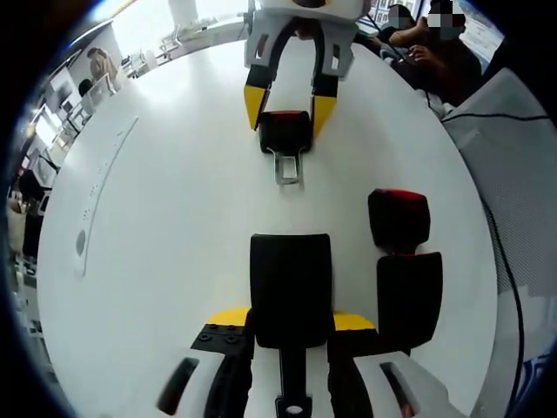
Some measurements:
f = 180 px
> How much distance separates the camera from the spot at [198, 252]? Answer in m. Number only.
0.132
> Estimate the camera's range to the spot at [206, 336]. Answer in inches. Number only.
2.6
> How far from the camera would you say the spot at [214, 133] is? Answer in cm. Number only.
17.6
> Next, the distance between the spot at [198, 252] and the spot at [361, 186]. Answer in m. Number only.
0.148
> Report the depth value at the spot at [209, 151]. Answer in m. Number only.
0.167
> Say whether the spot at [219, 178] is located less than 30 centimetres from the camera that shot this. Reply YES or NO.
YES.
